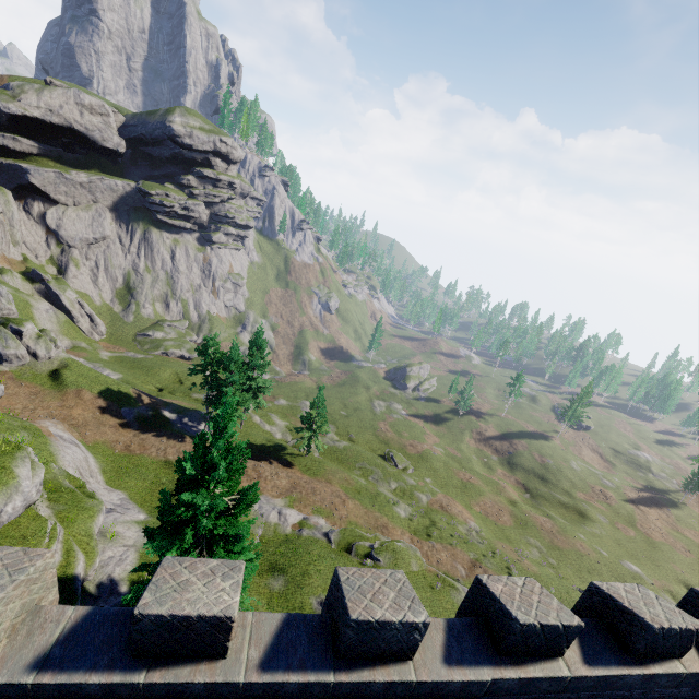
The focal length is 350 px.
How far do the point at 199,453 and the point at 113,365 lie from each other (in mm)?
52032

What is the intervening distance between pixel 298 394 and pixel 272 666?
65928 millimetres

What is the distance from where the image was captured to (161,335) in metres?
67.3

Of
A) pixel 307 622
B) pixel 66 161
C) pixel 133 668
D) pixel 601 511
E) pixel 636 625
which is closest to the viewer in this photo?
pixel 133 668

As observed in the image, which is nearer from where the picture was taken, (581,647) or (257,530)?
(581,647)

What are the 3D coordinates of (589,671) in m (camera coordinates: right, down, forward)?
(4.34, 5.82, 6.32)

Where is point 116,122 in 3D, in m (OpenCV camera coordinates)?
(-45.37, -44.09, 68.00)

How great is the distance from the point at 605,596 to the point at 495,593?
2.80 meters

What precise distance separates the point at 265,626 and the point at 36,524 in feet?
60.4

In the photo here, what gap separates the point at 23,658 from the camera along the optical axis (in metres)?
4.72

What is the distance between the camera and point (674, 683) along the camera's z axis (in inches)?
269

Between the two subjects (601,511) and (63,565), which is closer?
(63,565)

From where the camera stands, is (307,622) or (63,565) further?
(63,565)

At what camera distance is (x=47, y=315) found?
5247 cm

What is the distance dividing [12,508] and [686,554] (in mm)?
81730

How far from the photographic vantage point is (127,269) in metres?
69.1

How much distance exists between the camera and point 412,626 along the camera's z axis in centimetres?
546

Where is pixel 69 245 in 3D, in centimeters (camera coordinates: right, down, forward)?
(-5040, -1876, 6288)

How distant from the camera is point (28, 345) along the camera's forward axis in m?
36.6

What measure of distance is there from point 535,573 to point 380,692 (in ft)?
142

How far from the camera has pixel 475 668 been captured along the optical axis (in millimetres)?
5914

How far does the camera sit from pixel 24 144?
59.2 metres

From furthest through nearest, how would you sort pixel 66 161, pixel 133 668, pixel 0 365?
pixel 66 161
pixel 0 365
pixel 133 668
